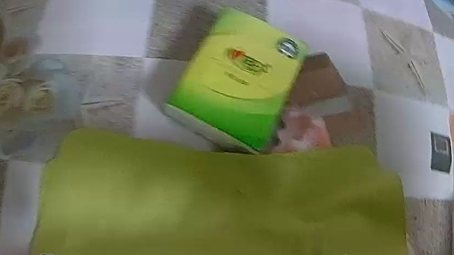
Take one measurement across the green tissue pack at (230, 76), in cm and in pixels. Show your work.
Real span ≈ 4.8 cm
Edges: (192, 55), (284, 108)
Apparent span = √((284 − 192)² + (108 − 55)²) = 106 px
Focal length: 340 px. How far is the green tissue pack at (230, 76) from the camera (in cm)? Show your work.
Depth = focal length × real span / apparent span = 340 × 4.8 / 106 = 15.4 cm
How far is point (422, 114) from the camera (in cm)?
17.4
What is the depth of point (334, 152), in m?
0.143
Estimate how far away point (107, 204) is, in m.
0.143
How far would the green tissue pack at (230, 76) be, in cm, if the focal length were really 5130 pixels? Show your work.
Depth = focal length × real span / apparent span = 5130 × 4.8 / 106 = 232.3 cm
